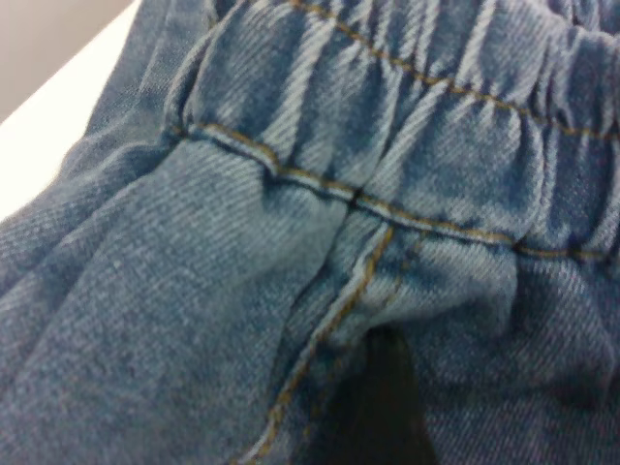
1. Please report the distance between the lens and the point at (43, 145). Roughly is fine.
Around 214 mm
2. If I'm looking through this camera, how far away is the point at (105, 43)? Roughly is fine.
Around 226 mm
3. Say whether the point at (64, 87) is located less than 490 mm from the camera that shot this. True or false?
True
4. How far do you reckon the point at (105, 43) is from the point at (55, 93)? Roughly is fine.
Around 27 mm
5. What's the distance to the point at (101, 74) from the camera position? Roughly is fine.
Around 222 mm
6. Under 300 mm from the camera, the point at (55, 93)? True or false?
True
